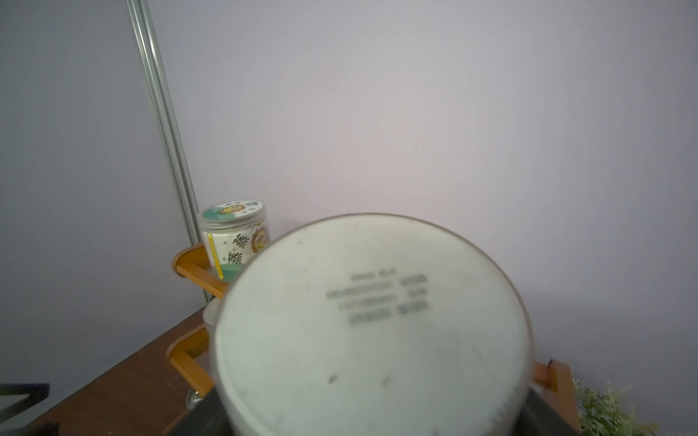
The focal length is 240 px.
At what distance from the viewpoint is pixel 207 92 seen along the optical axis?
0.571 metres

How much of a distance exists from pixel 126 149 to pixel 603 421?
3.134ft

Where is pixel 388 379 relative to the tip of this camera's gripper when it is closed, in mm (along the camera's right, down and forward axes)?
(6, -19, -43)

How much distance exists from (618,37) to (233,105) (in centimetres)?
64.0

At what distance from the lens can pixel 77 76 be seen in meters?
0.496

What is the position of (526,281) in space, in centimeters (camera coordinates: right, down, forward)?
(26.5, 9.1, 38.8)

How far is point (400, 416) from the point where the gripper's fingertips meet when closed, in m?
0.050

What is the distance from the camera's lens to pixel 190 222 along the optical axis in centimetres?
72.7

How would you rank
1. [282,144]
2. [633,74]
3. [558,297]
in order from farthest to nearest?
[282,144] > [558,297] > [633,74]

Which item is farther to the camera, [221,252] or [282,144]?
[282,144]

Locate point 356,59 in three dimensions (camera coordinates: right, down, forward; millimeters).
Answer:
(-5, -246, 401)

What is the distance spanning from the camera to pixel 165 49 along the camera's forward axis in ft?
1.947

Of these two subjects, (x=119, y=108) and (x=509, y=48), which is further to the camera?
(x=119, y=108)

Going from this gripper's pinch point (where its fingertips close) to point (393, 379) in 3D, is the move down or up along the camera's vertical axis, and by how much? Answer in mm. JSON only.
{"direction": "up", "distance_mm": 19}

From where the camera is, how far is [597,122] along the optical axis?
30.2 cm

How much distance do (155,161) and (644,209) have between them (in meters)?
0.963

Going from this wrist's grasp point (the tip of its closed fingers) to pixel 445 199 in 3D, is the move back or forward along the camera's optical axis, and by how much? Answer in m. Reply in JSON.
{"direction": "forward", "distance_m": 0.311}

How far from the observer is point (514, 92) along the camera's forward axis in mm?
328

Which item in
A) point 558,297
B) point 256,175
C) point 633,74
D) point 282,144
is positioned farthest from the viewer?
point 256,175

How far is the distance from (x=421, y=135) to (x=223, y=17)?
0.461 metres

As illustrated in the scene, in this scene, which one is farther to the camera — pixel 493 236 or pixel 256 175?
pixel 256 175

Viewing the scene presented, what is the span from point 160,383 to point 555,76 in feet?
3.003

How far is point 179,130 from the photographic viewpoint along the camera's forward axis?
0.661m

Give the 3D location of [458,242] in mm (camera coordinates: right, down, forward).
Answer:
(35, 8, 87)

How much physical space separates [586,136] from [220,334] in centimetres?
42.6

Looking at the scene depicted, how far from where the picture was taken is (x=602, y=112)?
298mm

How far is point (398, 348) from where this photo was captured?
58 millimetres
